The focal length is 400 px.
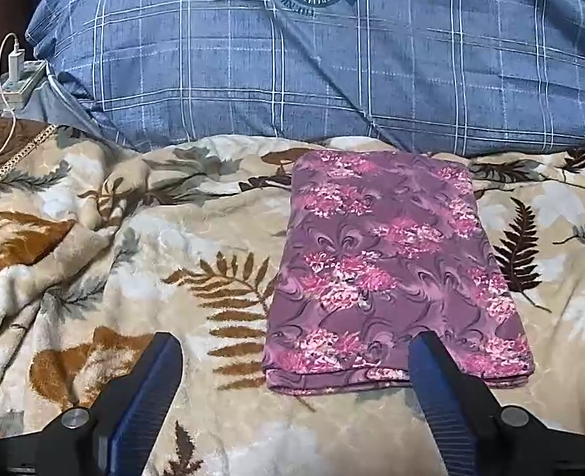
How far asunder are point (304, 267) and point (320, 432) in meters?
0.140

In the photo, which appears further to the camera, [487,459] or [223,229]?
[223,229]

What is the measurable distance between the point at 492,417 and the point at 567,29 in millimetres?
701

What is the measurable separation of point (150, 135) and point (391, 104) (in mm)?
403

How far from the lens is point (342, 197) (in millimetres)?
407

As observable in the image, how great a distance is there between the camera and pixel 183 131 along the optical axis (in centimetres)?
62.9

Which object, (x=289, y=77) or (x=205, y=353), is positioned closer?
(x=205, y=353)

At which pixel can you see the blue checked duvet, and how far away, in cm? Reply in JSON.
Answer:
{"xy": [379, 26], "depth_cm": 55.0}

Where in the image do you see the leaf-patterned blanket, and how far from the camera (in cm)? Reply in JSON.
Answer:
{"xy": [136, 301], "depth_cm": 36.4}

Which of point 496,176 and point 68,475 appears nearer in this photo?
point 68,475

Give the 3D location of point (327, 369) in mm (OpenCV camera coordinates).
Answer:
(26, 99, 284)

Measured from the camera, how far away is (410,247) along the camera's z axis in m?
0.354

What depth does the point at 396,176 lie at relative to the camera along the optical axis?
17.16 inches

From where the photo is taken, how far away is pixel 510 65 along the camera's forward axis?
20.73 inches

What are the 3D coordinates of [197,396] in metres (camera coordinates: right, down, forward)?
(-0.077, 0.126, 0.291)

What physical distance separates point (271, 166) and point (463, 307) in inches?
13.04

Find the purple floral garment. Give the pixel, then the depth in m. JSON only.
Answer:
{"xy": [394, 273], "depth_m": 0.329}

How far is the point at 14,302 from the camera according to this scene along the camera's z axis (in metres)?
0.338

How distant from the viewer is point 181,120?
0.623m

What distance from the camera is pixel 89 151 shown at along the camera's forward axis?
0.510m
